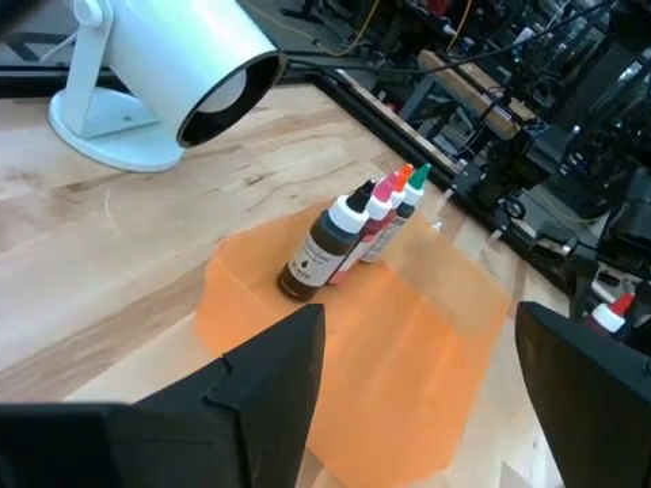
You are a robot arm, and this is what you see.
Suppose the white cap at pixel (x=349, y=221) is moved to where the white cylinder at pixel (x=195, y=60) now sits. Which way does it go in the image, left or right? Answer: left
Told to pick the object farther left in the photo, which should the robot choose: the white cap at pixel (x=349, y=221) or the white cylinder at pixel (x=195, y=60)? Answer: the white cylinder
If a banner gradually covered the image from the top down, which of the white cylinder at pixel (x=195, y=60) or the white cap at pixel (x=349, y=221) would be hidden first? Answer: the white cylinder
